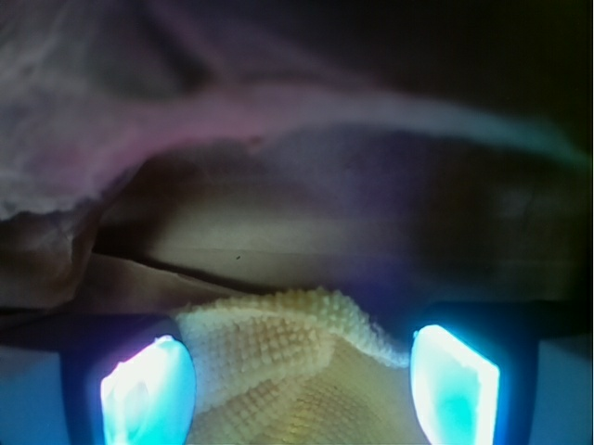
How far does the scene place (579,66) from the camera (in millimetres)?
62
